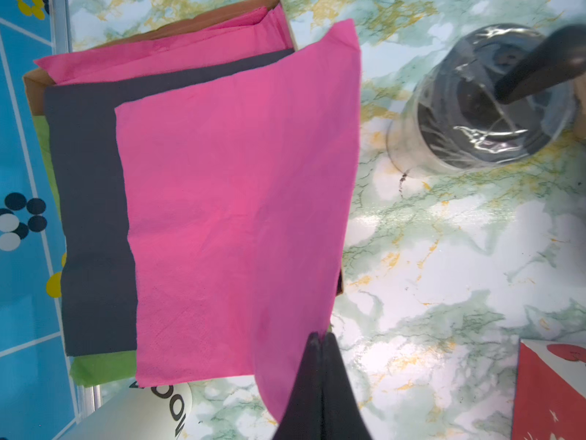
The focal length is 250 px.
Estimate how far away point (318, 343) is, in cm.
8.4
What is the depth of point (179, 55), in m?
0.185
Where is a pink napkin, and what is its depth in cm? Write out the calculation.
Position in the image: (254, 34)
Edge pixels: (53, 78), (287, 25)
Span in the image = √((287 − 53)² + (78 − 25)²) = 240 px
Physical span ≈ 18.3 cm
Depth = focal length × physical span ÷ span in the image = 250 × 18.3 ÷ 240 = 19.1 cm
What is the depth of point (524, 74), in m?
0.092
